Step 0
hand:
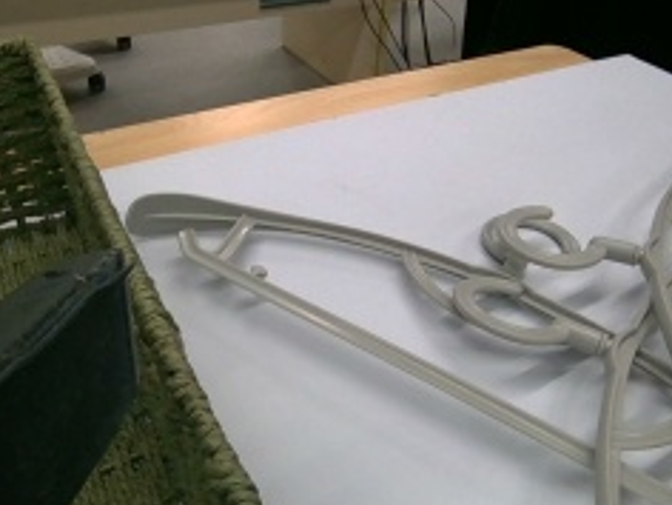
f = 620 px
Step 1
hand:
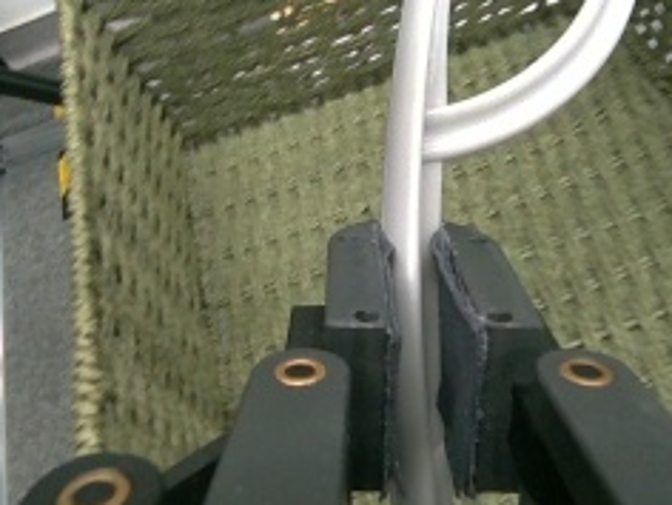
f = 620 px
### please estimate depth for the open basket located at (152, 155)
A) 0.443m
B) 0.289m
B)

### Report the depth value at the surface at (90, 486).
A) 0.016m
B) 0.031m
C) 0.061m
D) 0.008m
C)

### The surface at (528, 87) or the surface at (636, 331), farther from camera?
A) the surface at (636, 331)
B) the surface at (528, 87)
A)

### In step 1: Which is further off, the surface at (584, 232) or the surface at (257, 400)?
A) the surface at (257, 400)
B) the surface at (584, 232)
B)

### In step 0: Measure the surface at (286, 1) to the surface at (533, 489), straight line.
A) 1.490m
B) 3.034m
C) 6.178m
A)

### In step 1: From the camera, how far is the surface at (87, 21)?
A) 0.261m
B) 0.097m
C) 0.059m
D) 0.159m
A)

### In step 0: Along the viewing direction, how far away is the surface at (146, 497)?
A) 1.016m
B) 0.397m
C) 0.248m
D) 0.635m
C)

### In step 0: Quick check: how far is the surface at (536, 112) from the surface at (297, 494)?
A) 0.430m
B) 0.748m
A)

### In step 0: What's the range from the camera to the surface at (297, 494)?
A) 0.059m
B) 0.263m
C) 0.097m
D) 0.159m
B)

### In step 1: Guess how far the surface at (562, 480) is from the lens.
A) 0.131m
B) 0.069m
B)

